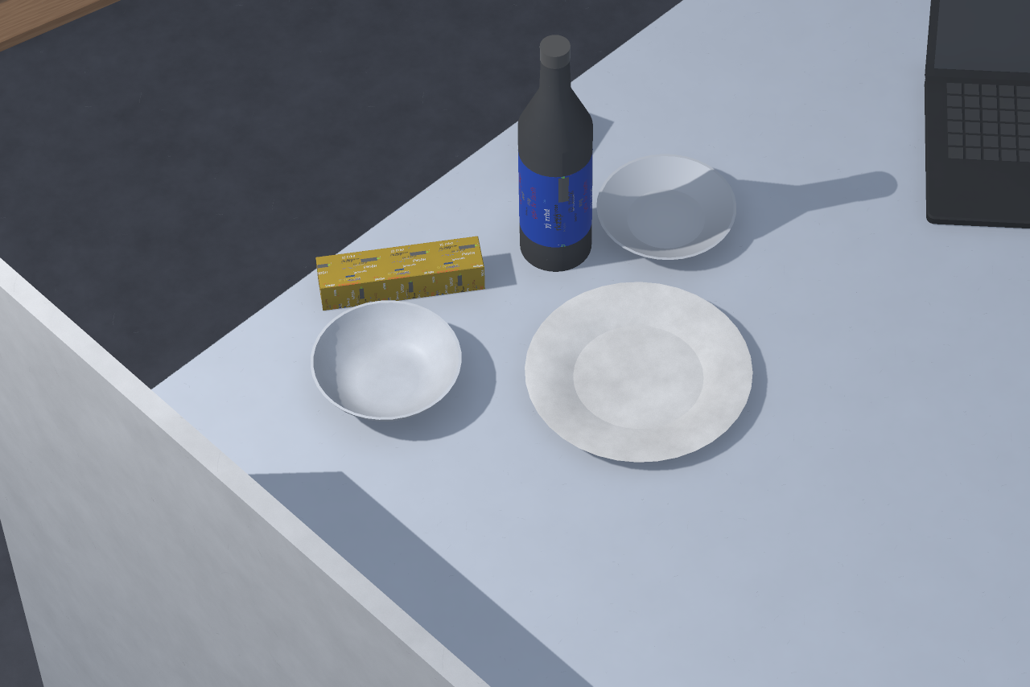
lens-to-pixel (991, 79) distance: 3.27 m.
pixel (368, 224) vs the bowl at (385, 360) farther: Pixel (368, 224).
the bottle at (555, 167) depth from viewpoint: 3.00 m.
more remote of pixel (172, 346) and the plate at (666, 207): Pixel (172, 346).
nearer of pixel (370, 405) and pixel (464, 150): Pixel (370, 405).
